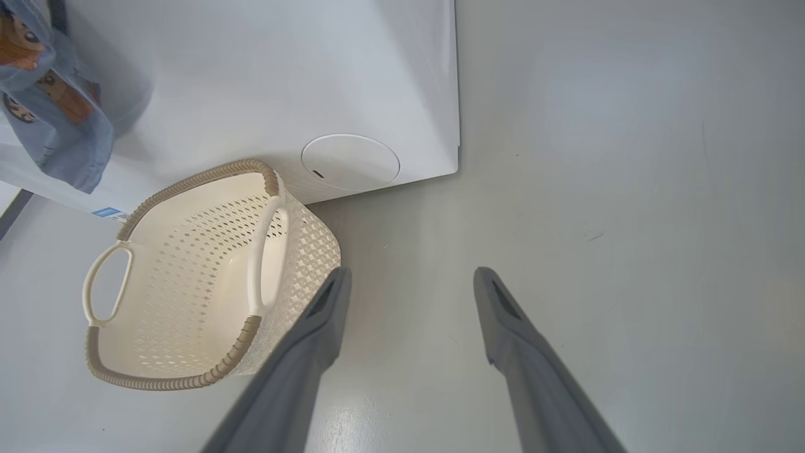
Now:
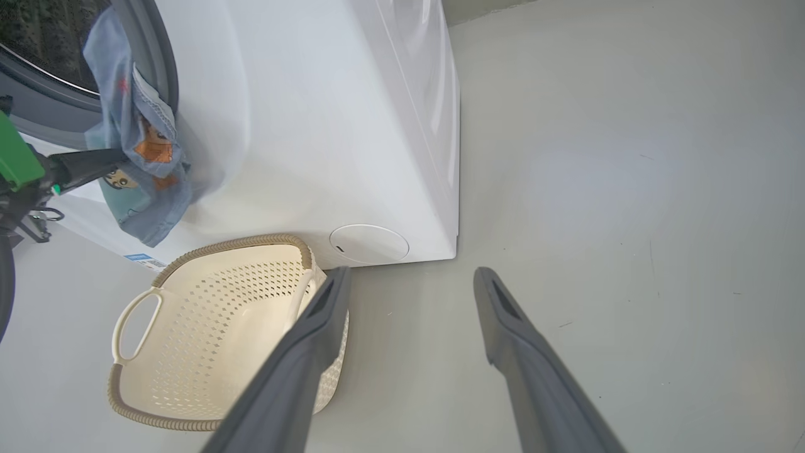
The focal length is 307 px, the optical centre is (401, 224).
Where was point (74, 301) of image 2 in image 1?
[69, 270]
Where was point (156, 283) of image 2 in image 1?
[121, 236]
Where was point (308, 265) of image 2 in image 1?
[274, 192]
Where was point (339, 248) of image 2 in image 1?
[317, 172]
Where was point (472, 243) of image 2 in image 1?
[476, 152]
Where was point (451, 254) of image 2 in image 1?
[453, 168]
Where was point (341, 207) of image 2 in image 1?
[304, 113]
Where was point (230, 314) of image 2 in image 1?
[216, 265]
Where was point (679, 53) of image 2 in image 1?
out of view
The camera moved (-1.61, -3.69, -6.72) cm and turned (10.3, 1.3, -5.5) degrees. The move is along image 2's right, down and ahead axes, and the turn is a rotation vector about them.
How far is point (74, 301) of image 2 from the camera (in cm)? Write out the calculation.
In image 1: (69, 270)
Lens distortion: too large to triangulate
Depth ≈ 74.9 cm
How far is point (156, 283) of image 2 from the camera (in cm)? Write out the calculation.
In image 1: (121, 236)
Lens distortion: too large to triangulate
Depth ≈ 43.5 cm
